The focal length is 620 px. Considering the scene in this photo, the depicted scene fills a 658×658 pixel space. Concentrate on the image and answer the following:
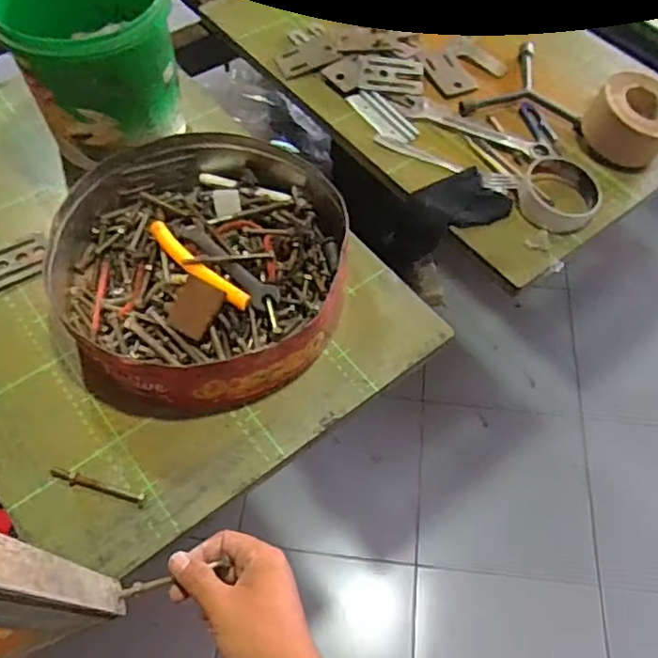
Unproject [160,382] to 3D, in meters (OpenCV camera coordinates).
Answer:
(-0.136, 0.043, 0.499)

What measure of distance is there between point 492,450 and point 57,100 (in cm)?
119.7

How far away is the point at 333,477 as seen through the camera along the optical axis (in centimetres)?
141.0

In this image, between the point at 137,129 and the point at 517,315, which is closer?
the point at 137,129

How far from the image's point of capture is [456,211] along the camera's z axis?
67.0 cm

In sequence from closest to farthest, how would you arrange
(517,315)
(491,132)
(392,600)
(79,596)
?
(79,596) < (491,132) < (392,600) < (517,315)

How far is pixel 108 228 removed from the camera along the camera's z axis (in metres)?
0.608

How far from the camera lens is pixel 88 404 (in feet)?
1.754

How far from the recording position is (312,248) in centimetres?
60.1

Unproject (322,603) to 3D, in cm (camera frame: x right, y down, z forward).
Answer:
(-1.3, 60.3, 134.6)

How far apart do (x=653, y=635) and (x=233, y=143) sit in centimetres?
167.1

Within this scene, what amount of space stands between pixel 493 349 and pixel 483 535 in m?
0.476

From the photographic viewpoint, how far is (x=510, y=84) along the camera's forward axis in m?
0.764

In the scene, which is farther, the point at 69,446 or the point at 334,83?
the point at 334,83

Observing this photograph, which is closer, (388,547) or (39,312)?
(39,312)

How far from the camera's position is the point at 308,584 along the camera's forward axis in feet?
4.457

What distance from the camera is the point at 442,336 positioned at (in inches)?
22.73

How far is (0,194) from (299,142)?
0.674 m

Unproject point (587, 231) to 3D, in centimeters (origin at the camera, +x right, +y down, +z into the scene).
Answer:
(27.7, -10.4, 65.9)

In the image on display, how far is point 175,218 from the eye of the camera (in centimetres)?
62.2

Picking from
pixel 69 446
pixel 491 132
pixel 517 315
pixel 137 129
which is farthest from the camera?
pixel 517 315

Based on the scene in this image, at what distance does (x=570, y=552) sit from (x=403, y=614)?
401 mm

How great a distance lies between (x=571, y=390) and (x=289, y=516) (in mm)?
744
